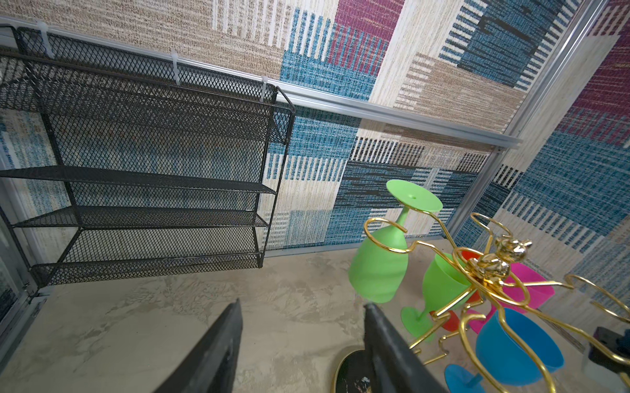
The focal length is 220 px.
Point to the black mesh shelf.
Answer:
(136, 179)

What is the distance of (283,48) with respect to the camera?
0.394 metres

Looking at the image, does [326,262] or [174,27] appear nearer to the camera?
[174,27]

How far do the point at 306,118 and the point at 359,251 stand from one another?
0.282m

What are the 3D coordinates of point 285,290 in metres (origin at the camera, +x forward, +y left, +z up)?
(0.499, 0.038, -0.213)

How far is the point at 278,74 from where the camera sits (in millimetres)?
416

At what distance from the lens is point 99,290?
1.348 feet

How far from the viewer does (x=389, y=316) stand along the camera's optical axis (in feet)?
1.648

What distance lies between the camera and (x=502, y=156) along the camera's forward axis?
0.738m

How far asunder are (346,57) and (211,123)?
288 millimetres

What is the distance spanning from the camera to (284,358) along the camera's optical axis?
15.10 inches

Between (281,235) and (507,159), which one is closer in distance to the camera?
(281,235)

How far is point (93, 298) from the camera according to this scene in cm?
39.7

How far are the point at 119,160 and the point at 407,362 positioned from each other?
1.649 ft

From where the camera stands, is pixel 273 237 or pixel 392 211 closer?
pixel 273 237

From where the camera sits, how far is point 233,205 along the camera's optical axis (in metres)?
0.494

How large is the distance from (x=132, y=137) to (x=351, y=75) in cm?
43.1

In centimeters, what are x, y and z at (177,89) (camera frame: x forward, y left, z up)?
(32.7, 18.6, 13.9)

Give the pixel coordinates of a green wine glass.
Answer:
(378, 272)
